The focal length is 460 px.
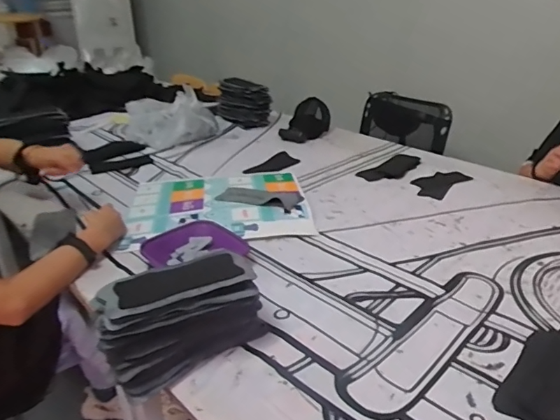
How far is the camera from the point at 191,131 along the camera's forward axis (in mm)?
1823

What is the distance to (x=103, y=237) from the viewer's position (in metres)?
1.14

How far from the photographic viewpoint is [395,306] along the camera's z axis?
86.3 centimetres

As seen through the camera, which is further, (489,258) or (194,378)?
(489,258)

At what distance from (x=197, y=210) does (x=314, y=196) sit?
1.074 ft

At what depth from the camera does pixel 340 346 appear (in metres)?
0.78

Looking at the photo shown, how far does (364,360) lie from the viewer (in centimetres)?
74.1

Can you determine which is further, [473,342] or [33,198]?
[33,198]

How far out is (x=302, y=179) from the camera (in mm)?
1419

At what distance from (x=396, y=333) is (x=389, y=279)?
15.6cm

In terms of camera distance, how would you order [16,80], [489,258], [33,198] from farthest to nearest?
1. [16,80]
2. [33,198]
3. [489,258]

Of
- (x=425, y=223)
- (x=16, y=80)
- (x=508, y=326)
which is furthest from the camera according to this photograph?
(x=16, y=80)

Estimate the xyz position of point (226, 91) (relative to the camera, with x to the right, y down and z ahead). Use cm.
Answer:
(-23.7, -52.7, 205.3)

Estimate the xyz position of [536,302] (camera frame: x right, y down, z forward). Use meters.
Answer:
(0.484, 0.174, 0.869)

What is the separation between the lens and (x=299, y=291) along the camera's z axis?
920mm

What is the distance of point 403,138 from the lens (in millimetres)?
2418

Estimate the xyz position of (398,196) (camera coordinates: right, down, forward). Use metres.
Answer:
(0.336, -0.040, 1.308)

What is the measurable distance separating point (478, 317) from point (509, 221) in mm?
403

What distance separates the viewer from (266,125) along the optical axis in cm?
199.1

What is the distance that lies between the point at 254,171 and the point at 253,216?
0.35 meters

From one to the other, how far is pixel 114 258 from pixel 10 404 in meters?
0.46

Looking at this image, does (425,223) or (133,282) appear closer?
(133,282)

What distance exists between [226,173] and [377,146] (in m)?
0.58
